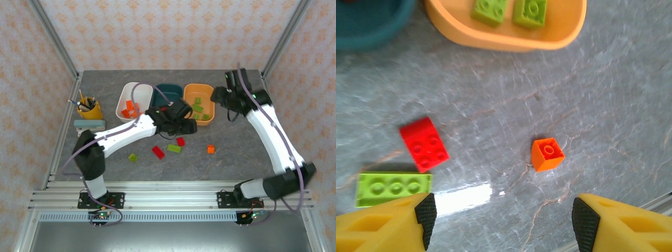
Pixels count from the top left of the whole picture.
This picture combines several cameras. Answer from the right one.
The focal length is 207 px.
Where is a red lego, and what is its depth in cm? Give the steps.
Location: (424, 144)
Endpoints: (413, 121), (435, 166)
Size in pixels = √((435 - 413)² + (166 - 121)²) = 50 px
Physical size ≈ 5.1 cm
Depth = focal length · physical size / size in pixels = 207 · 5.1 / 50 = 21.1 cm
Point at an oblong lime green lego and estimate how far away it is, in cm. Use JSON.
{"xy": [394, 189], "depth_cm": 20.0}
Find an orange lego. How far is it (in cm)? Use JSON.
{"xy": [547, 154], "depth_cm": 26.1}
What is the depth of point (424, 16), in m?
0.21
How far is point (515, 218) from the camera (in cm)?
27.5
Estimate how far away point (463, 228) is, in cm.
24.5
